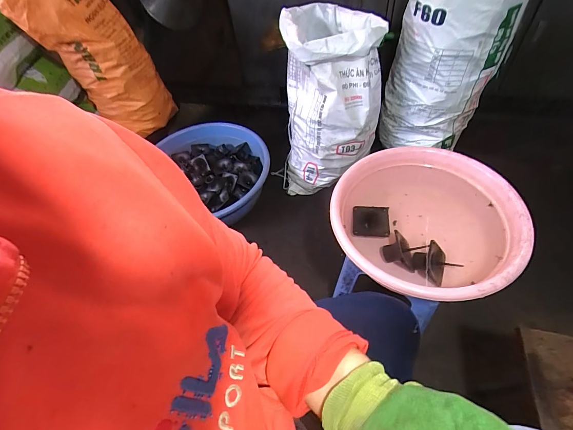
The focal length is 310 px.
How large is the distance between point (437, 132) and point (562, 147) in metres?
0.969

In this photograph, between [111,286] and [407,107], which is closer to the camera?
[111,286]

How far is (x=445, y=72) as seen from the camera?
1.160 m

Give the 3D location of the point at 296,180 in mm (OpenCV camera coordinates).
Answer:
(51, -168, 1497)

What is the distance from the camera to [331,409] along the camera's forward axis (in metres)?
0.247

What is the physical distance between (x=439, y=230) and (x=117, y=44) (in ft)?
4.914

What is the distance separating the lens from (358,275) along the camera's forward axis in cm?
86.5

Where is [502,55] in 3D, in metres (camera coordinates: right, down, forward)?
(0.820, -0.605, 1.157)

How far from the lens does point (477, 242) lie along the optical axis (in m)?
0.747

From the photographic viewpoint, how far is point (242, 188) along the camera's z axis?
53.35 inches

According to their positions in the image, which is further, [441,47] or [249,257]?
[441,47]

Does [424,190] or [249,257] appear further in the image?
[424,190]

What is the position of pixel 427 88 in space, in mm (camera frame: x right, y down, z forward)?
(568, -510, 1230)

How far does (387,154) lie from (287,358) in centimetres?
71.4

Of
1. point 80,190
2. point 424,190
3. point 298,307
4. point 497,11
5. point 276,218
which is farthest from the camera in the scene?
point 276,218

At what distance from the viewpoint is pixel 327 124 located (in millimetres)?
1228

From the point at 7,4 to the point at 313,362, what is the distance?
1.643 meters

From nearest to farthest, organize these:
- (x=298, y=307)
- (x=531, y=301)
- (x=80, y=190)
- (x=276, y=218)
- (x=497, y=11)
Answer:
(x=80, y=190), (x=298, y=307), (x=497, y=11), (x=531, y=301), (x=276, y=218)

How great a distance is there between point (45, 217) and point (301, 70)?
3.760 ft

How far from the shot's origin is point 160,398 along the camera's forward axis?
15.9 centimetres

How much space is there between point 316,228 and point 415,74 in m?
0.800

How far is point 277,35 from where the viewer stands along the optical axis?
1374mm

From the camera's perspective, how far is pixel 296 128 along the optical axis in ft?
4.393
